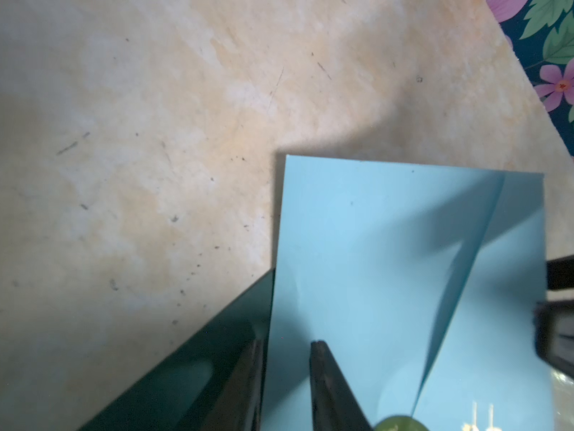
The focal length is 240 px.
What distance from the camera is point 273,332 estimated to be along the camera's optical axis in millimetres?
93

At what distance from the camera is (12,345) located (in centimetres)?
7.1

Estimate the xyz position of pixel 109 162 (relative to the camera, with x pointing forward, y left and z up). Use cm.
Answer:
(8.7, 6.3, 1.8)

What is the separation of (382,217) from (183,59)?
105mm

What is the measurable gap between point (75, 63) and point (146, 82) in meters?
0.02

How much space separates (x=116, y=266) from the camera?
83mm

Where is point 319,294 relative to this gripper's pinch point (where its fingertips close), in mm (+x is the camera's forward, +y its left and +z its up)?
(2, -11, 21)

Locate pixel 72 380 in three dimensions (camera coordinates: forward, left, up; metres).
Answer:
(0.075, 0.066, -0.047)

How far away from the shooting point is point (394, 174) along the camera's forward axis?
0.10m

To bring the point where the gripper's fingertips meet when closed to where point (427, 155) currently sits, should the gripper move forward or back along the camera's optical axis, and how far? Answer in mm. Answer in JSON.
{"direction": "forward", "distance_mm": 67}

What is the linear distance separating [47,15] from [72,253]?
8.0cm

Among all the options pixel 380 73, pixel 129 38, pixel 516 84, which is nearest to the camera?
pixel 129 38

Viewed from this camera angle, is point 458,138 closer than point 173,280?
No

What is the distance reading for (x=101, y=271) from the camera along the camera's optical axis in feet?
0.27

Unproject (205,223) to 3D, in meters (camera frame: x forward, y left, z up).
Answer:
(0.097, 0.032, -0.003)

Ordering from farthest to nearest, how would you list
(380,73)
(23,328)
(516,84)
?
1. (516,84)
2. (380,73)
3. (23,328)

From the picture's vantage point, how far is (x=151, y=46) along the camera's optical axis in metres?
0.10

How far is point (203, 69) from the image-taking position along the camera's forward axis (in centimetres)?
10.6

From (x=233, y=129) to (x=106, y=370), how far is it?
0.09 meters

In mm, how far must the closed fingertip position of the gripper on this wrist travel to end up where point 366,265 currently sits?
44

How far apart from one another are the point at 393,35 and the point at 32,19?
190 mm

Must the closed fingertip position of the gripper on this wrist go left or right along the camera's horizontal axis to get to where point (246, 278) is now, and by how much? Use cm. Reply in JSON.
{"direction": "left", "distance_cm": 1.8}

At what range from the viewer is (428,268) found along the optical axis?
100 mm

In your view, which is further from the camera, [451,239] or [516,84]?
[516,84]

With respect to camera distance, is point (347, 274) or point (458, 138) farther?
point (458, 138)

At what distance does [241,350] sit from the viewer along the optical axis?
0.09 meters

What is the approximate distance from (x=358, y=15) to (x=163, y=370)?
0.672ft
